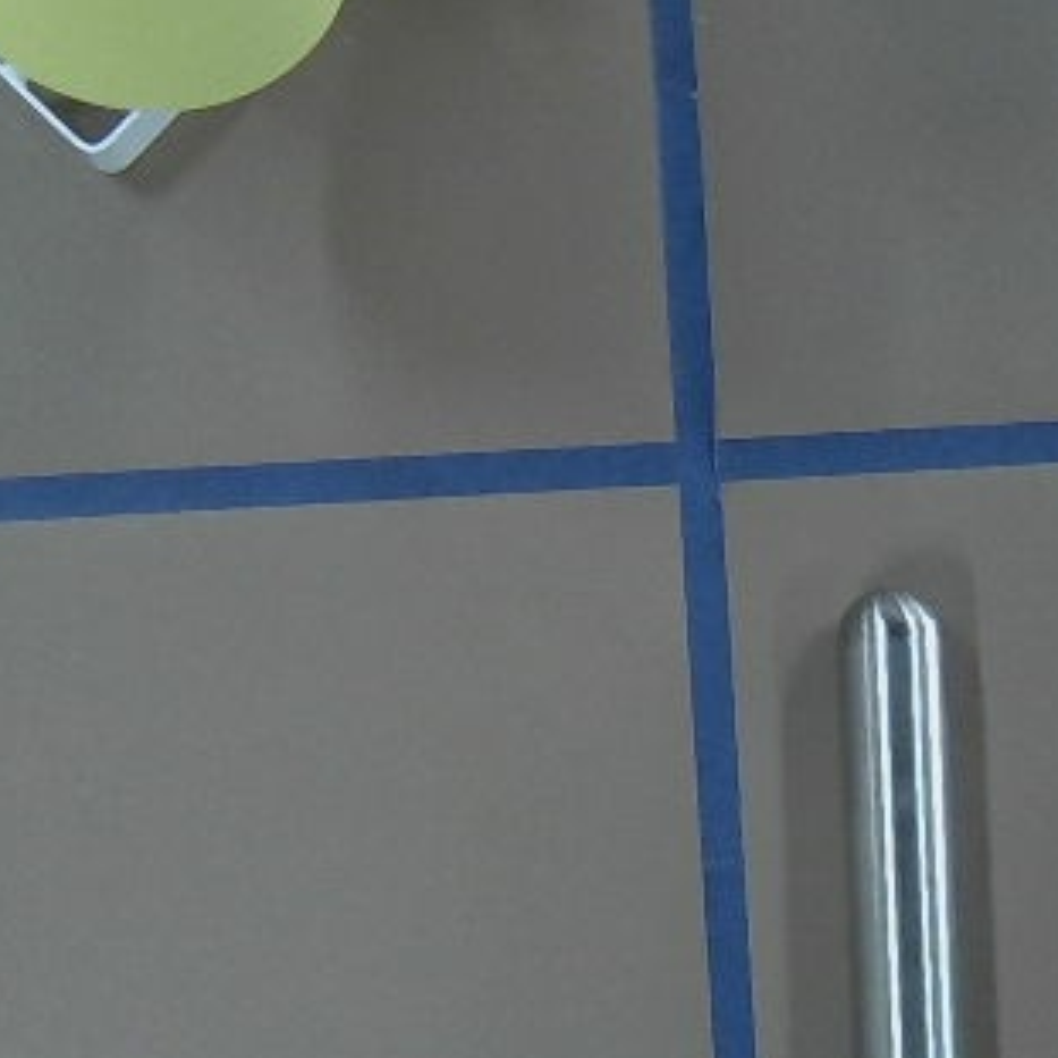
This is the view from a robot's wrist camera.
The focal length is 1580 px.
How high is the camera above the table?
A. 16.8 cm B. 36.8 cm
B. 36.8 cm

